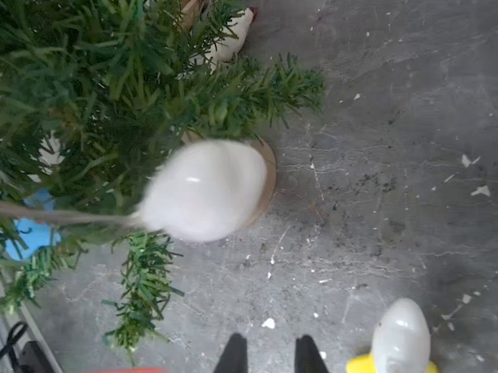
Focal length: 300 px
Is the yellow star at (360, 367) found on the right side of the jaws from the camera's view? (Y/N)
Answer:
Y
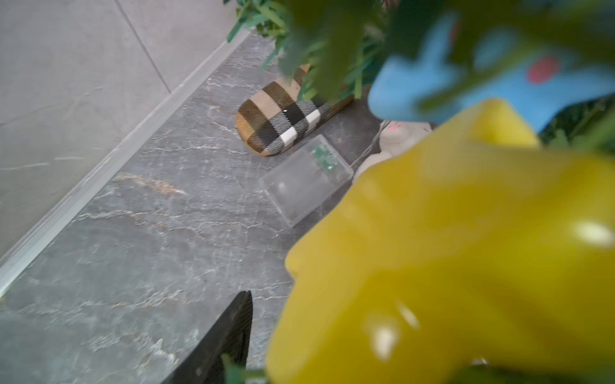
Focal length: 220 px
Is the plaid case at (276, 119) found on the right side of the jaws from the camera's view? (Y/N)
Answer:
N
